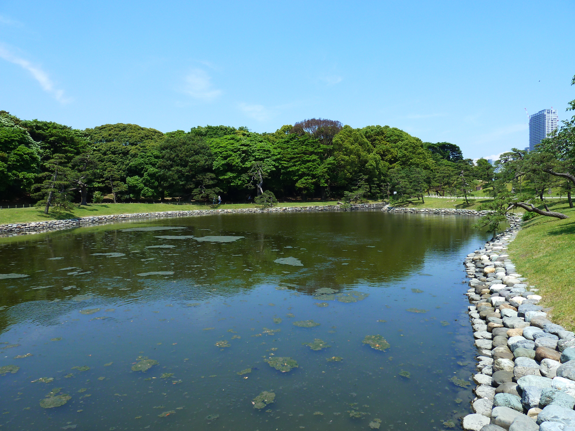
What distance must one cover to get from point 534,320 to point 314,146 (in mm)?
56614

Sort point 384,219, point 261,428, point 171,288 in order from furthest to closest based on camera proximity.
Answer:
point 384,219 → point 171,288 → point 261,428

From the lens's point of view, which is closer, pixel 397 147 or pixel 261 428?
pixel 261 428

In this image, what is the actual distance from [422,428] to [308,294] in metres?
6.79

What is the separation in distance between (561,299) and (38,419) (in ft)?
37.9

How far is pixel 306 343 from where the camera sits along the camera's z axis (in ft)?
27.1

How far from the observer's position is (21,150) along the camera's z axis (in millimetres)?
39938

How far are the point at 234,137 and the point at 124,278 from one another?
49583mm

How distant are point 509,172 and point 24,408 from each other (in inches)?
1770

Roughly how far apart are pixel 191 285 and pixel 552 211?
85.8 ft

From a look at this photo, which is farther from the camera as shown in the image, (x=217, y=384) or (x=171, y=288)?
(x=171, y=288)

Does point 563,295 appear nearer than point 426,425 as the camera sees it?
No

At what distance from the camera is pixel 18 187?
44219 mm

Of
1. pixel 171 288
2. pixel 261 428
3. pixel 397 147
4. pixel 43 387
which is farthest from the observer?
pixel 397 147

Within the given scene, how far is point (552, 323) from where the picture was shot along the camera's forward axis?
7.64 m

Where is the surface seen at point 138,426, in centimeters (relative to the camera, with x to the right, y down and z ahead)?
(-236, 336, 552)

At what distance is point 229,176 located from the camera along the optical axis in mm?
57844

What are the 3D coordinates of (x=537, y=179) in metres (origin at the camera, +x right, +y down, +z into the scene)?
(21.13, -3.02, 29.31)

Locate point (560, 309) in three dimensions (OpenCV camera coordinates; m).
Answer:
(6.51, 2.25, 8.29)

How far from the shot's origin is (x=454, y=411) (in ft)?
19.0

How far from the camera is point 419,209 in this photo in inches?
2061

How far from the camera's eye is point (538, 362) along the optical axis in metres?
6.61

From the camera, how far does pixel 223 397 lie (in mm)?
6223
